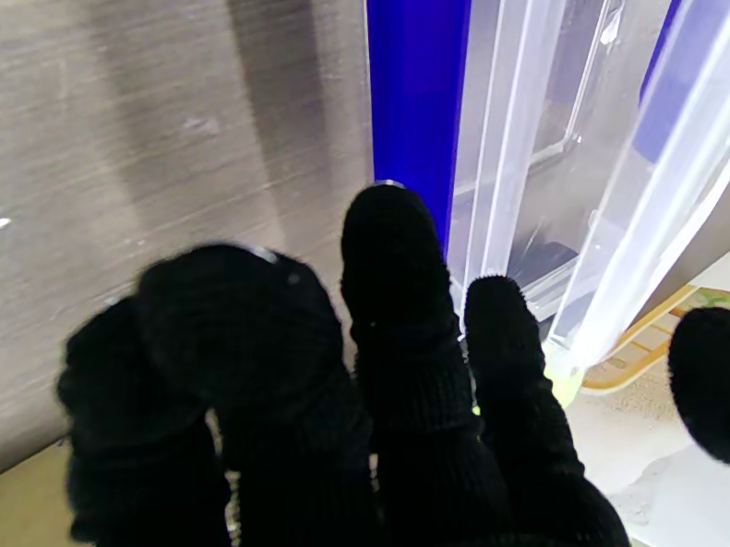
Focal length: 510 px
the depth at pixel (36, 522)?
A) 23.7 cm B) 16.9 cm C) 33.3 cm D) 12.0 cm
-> B)
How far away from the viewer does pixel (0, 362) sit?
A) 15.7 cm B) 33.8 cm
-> A)
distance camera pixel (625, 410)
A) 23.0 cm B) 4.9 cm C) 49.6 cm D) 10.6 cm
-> C)
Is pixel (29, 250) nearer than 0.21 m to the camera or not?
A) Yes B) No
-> A)
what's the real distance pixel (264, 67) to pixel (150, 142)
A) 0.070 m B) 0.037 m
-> B)
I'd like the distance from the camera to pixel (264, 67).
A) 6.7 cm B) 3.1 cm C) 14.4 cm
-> C)
